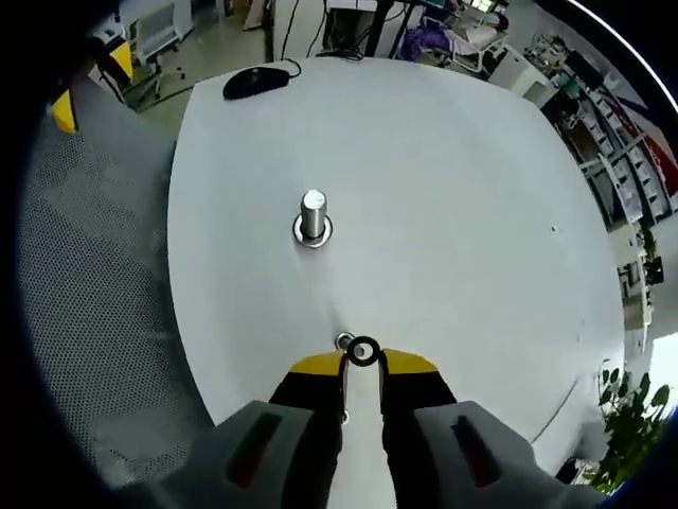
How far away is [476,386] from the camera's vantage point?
0.200 m

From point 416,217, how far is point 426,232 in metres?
0.020

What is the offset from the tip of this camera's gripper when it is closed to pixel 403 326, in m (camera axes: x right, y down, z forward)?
(0.036, 0.015, 0.079)

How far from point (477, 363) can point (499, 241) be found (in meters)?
0.164

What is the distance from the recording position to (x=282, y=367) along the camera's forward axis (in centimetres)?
17.5

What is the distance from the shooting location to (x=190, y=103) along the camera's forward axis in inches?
9.63

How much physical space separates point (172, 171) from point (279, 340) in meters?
0.255

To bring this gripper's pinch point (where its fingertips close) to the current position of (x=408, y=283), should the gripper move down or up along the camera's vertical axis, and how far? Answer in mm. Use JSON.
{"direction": "up", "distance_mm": 25}

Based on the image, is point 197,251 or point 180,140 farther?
point 180,140

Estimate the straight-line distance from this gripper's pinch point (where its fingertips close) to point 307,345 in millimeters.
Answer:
83

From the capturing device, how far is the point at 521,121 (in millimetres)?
430

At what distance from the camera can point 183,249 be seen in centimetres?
18.5

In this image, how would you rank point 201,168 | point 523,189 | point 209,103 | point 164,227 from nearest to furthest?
point 164,227 < point 201,168 < point 209,103 < point 523,189

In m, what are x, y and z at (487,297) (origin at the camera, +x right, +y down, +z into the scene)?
(0.162, 0.054, 0.234)

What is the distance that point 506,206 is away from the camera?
288 mm

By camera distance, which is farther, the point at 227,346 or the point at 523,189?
the point at 523,189

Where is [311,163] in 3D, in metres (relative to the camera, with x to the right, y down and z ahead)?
(-0.048, -0.103, 0.240)

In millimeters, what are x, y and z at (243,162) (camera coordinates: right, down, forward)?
(-131, -106, 226)

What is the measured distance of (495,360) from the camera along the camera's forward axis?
21.3 centimetres

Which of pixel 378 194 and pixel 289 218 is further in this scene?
pixel 378 194

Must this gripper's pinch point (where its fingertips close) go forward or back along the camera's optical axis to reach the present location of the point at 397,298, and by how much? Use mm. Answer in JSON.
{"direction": "forward", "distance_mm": 86}

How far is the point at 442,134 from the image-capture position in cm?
30.4

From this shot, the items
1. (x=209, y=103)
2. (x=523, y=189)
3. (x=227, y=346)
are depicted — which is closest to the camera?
(x=227, y=346)

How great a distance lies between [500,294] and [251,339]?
287 millimetres

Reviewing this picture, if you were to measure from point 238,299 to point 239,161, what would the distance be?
159 mm

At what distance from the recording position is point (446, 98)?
13.88 inches

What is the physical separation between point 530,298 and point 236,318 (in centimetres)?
37.2
